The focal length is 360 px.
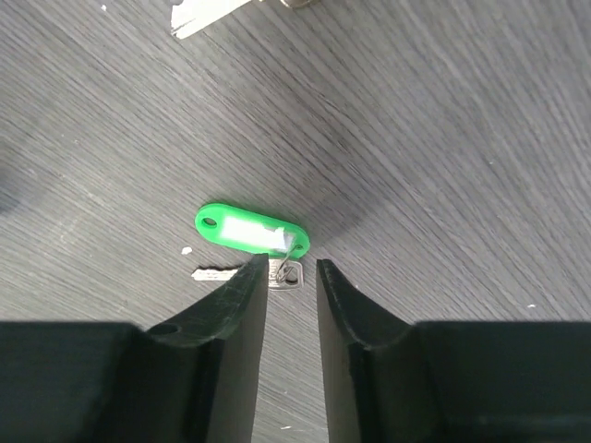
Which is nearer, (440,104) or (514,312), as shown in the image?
(440,104)

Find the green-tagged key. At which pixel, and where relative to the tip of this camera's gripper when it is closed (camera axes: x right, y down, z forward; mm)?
(249, 229), offset (-17, -15, 0)

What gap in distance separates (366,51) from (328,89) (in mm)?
16

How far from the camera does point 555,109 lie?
0.396 ft

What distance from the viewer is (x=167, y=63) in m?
0.114

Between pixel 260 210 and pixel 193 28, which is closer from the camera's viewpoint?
pixel 193 28

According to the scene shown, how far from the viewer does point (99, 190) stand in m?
0.144

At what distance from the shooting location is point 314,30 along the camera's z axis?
108 mm

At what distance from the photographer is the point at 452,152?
0.131 m

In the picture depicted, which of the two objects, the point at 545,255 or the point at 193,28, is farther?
the point at 545,255

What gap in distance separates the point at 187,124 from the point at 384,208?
82mm

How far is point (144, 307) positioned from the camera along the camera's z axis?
0.188 m

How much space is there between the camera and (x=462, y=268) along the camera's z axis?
167 mm

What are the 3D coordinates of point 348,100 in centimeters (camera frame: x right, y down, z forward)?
(1.7, -4.0, 12.0)

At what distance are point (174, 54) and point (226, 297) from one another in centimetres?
7.7

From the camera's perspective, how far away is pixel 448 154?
0.132 metres

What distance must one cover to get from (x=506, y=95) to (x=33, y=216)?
0.189m

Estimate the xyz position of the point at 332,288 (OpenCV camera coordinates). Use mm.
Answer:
(10, 20, 105)
